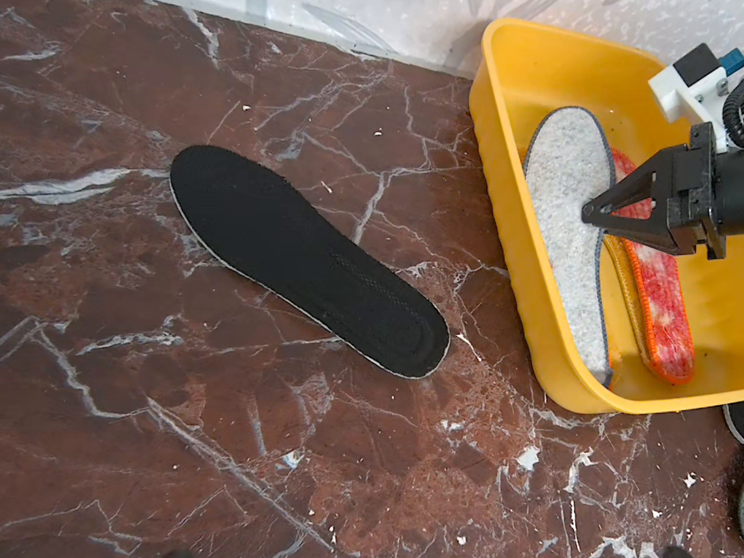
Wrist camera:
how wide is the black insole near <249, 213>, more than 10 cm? No
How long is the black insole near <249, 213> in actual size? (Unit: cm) Somewhere around 23.6 cm.
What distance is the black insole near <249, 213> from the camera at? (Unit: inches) The camera is 13.1 in from the black insole near <249, 213>.
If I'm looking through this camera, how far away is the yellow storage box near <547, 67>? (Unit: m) The depth is 0.473 m.
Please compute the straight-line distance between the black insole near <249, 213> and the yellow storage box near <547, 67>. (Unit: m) Around 0.336 m.
